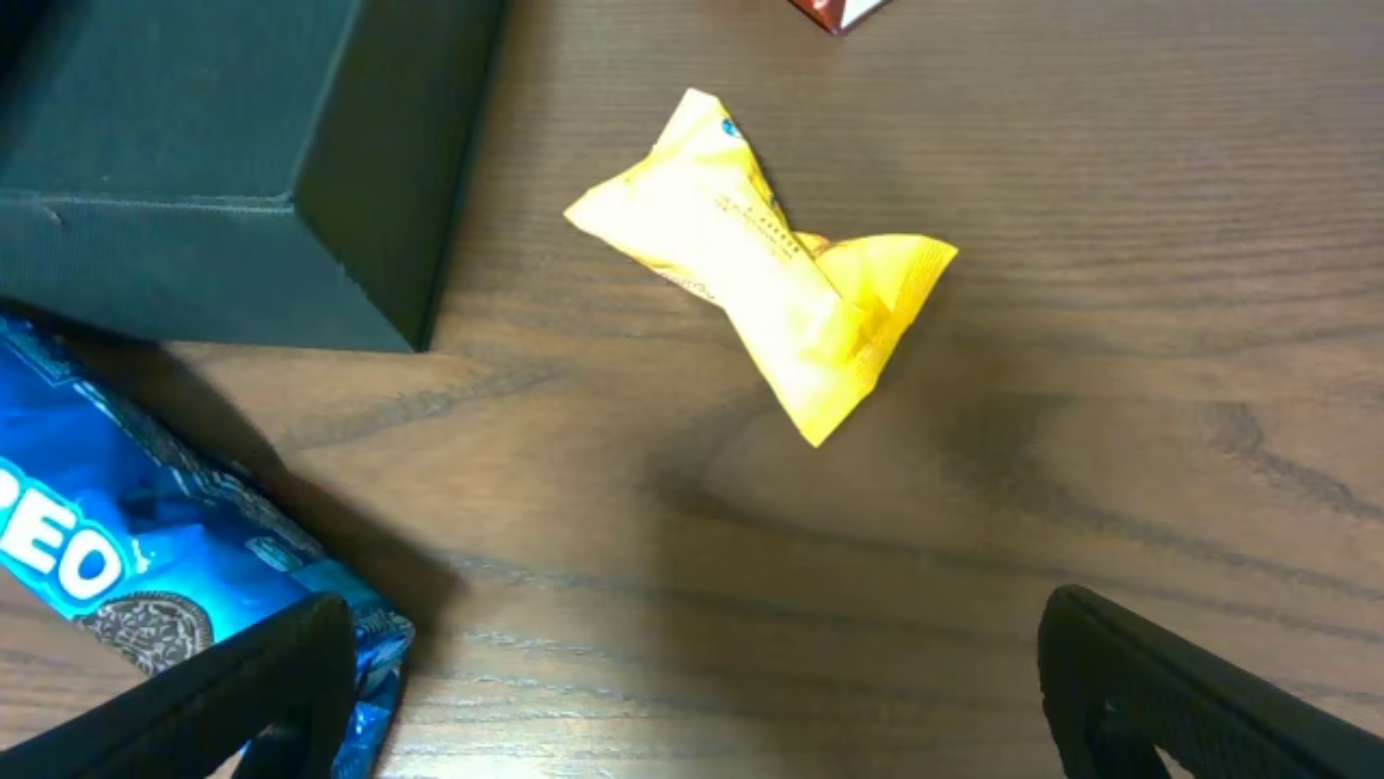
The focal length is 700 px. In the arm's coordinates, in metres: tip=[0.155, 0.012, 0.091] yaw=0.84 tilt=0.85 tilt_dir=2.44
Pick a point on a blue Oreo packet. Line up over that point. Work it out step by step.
Blue Oreo packet: pixel (137, 526)
Going straight down, the gripper lands at: (695, 672)
Offset right in the picture ≈ -0.133 m
Offset up in the picture ≈ 0.029 m
Picture right, in the arm's axes = (cos(yaw), sin(yaw)) = (cos(0.84), sin(0.84)) = (0.667, 0.745)
Picture up, in the arm's axes = (-sin(yaw), cos(yaw)) = (-0.745, 0.667)
Move = offset right × picture right + offset up × picture up = -0.133 × (0.667, 0.745) + 0.029 × (-0.745, 0.667) = (-0.110, -0.080) m
New position = tip + move = (0.155, 0.012) + (-0.110, -0.080) = (0.045, -0.068) m
Distance to move = √((-0.110)² + (-0.080)²) = 0.136 m
Lined up already (within 0.02 m)? 0.136 ≥ 0.02, so no
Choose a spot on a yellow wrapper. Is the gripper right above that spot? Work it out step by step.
Yellow wrapper: pixel (818, 299)
Going straight down, the gripper lands at: (695, 672)
Offset right in the picture ≈ 0.033 m
Offset up in the picture ≈ 0.090 m
Picture right, in the arm's axes = (cos(yaw), sin(yaw)) = (cos(0.84), sin(0.84)) = (0.667, 0.745)
Picture up, in the arm's axes = (-sin(yaw), cos(yaw)) = (-0.745, 0.667)
Move = offset right × picture right + offset up × picture up = 0.033 × (0.667, 0.745) + 0.090 × (-0.745, 0.667) = (-0.045, 0.085) m
New position = tip + move = (0.155, 0.012) + (-0.045, 0.085) = (0.110, 0.097) m
Distance to move = √((-0.045)² + 0.085²) = 0.096 m
Lined up (within 0.02 m)? 0.096 ≥ 0.02, so no
